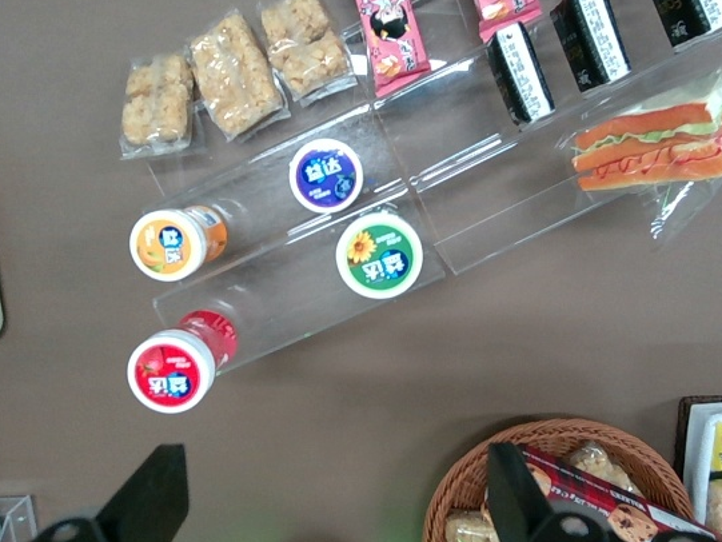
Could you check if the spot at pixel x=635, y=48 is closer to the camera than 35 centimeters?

no

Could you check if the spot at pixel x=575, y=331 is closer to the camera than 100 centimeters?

yes

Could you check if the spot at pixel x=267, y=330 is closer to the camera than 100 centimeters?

yes

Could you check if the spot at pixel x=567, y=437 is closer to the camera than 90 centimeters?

yes

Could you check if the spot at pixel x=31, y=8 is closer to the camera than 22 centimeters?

no

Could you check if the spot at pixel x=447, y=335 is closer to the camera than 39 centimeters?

no

